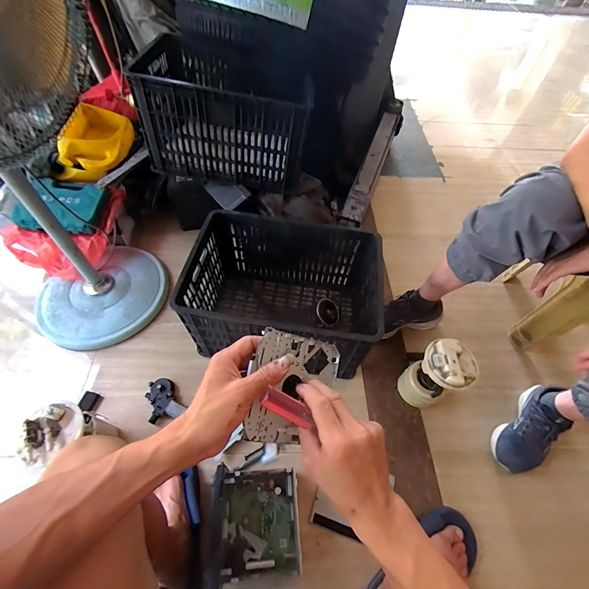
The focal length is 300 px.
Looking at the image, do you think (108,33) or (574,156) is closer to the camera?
(574,156)

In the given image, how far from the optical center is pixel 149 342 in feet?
2.984

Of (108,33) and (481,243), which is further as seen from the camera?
(108,33)

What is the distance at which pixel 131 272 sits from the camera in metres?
1.000

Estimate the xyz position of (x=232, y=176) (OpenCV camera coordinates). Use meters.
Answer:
(-0.199, -0.377, 0.957)

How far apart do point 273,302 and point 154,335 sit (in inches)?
14.99

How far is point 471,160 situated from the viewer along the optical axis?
148.2 centimetres

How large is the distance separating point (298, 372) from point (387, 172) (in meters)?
1.310

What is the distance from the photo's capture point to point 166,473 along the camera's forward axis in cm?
29.2

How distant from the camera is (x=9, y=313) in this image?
191.7cm

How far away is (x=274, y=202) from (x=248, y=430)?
2.648 feet

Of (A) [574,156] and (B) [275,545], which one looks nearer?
(A) [574,156]

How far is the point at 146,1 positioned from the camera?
0.988 m

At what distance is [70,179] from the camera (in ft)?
3.301

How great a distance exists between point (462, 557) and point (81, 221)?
4.373 feet

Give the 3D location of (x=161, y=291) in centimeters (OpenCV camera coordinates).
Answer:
(-43.2, -1.1, 97.0)

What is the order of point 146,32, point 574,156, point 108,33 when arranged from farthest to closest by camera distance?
point 146,32 → point 108,33 → point 574,156

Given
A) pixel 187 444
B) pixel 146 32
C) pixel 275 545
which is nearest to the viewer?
pixel 187 444

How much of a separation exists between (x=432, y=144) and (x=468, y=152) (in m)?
0.176

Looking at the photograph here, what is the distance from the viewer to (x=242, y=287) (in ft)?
3.364

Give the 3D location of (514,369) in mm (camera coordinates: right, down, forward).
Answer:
(691, 234, 940)

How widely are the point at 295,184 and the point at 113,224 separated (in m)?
0.611

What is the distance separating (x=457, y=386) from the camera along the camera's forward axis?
2.153ft
